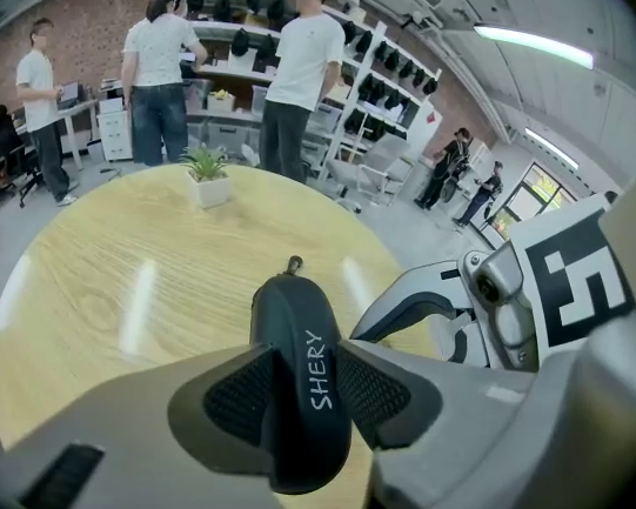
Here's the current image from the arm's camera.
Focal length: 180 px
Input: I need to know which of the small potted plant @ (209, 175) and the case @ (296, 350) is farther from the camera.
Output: The small potted plant
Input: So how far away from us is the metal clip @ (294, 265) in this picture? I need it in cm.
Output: 21.4 centimetres
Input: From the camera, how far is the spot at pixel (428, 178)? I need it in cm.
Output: 301.2 centimetres
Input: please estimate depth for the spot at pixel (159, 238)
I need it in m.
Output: 0.173 metres
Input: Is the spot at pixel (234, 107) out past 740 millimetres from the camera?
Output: Yes
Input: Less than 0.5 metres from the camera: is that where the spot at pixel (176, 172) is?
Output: Yes
